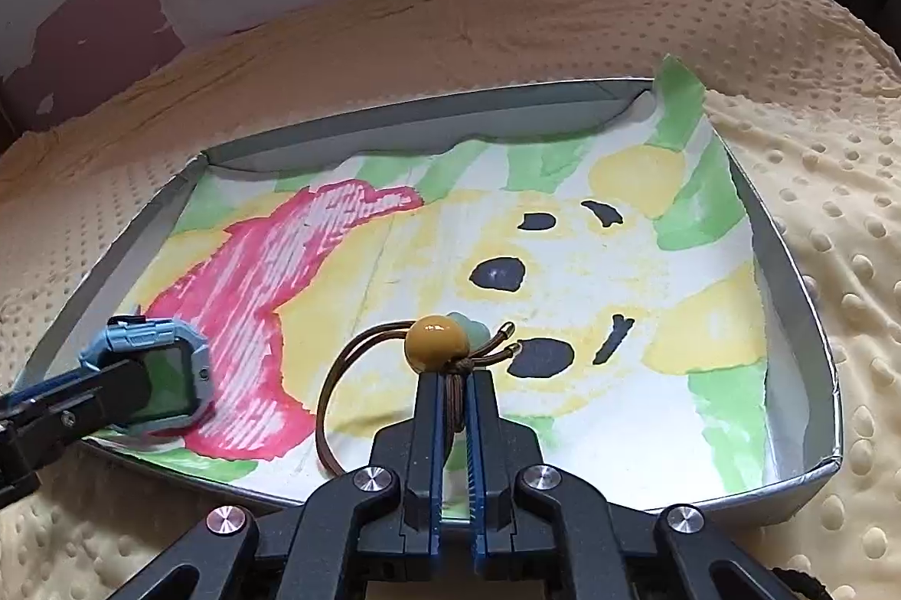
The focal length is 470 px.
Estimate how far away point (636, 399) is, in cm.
13.4
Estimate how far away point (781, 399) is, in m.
0.108
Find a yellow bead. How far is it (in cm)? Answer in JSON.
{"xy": [435, 342], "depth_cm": 12.3}
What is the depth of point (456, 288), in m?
0.191
